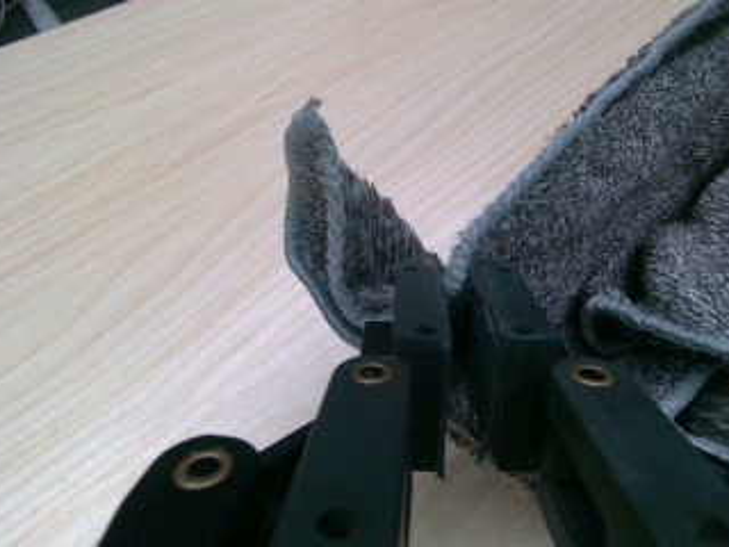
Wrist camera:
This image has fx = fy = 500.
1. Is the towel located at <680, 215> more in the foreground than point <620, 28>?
Yes.
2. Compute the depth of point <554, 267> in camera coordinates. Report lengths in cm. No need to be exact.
15 cm.
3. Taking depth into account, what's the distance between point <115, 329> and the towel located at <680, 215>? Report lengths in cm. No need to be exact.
22 cm.
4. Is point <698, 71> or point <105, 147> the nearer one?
Point <698, 71>.
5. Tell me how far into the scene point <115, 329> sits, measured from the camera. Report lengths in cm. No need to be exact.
22 cm.
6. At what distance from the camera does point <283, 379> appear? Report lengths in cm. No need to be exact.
20 cm.
